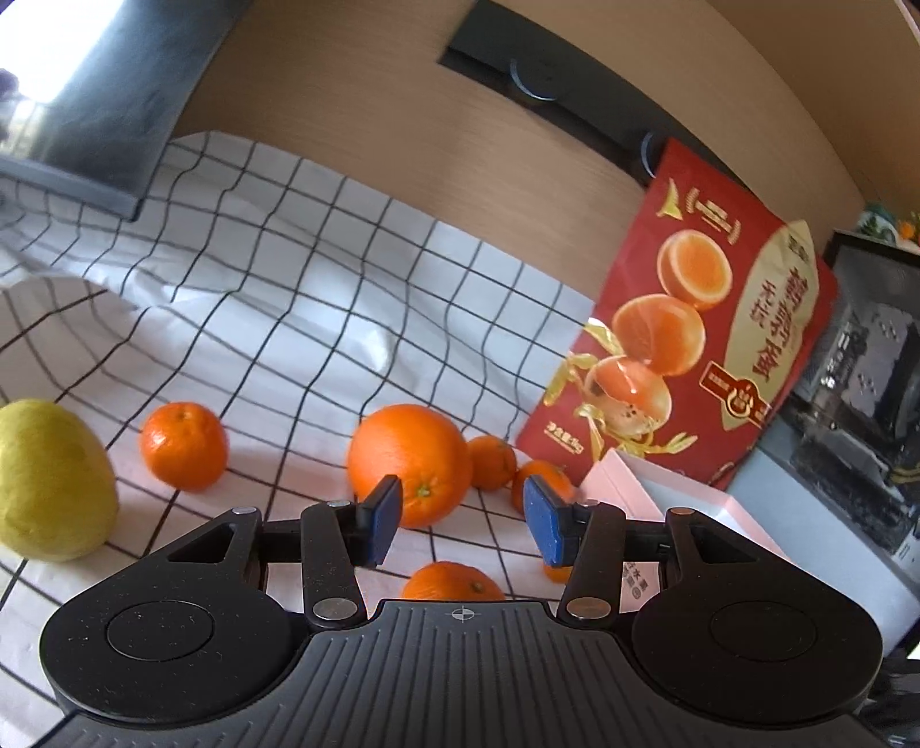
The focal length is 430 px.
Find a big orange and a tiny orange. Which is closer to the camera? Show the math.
Big orange: at (410, 442), depth ≈ 21.5 cm
Tiny orange: at (183, 440), depth ≈ 16.7 cm
Depths: 16.7 < 21.5
Closer: tiny orange
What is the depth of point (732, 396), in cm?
37.2
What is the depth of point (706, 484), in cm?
40.3
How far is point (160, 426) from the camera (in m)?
0.165
